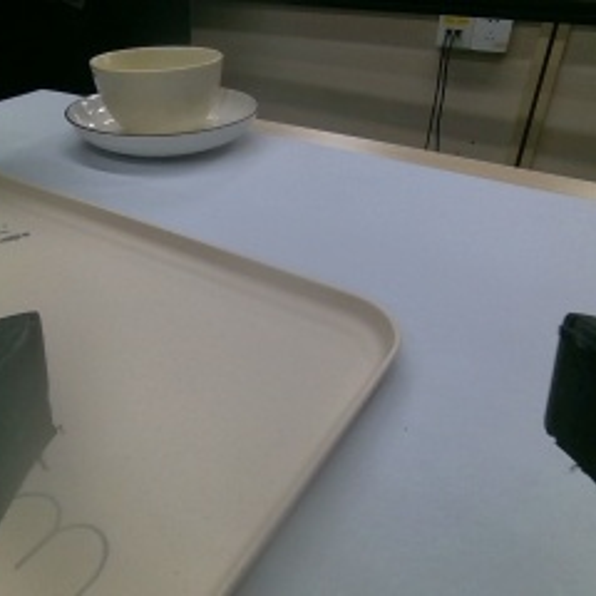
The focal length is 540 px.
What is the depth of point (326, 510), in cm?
18.8
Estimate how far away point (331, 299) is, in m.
0.277
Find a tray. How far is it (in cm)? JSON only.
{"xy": [219, 358], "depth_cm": 25.0}
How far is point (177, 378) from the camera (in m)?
0.240
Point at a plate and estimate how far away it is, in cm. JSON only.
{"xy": [242, 112], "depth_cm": 51.3}
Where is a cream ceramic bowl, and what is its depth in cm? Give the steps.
Location: (157, 83)
Edge pixels: (98, 90), (219, 90)
Apparent size = 219 - 98 = 121 px
Real size ≈ 10.7 cm
Depth = focal length * real size / apparent size = 540 * 10.7 / 121 = 47.8 cm
